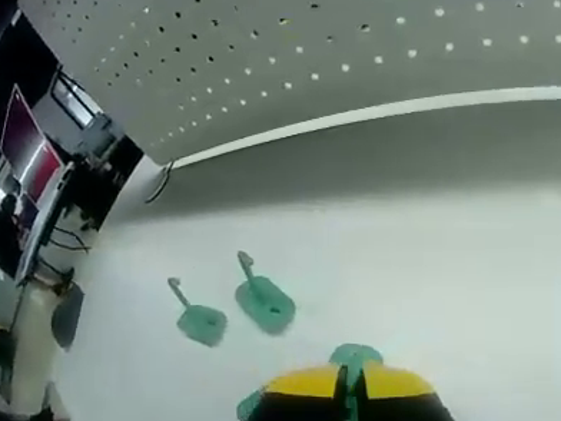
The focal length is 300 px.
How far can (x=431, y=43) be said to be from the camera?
15.7cm

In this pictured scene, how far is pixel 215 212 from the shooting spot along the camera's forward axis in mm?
277

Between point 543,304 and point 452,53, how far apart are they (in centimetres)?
16.1

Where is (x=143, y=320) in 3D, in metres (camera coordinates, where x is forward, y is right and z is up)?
(0.252, -0.133, -0.098)

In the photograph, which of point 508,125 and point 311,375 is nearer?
point 311,375

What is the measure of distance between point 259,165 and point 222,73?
0.301 ft

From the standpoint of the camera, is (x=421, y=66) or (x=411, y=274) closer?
(x=411, y=274)

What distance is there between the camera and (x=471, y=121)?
171 mm

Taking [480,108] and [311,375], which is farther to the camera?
[480,108]

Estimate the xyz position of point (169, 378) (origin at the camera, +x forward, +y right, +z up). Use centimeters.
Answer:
(19.2, -9.0, -12.2)

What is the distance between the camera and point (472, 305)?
11.1 cm

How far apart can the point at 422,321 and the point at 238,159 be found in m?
0.242

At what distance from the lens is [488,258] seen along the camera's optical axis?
118mm

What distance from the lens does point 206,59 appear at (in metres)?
0.234

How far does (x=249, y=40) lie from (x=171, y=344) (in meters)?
0.238

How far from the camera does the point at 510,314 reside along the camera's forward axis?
0.097 m

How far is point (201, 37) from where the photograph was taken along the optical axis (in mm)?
216

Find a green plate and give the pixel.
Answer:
[354,361]
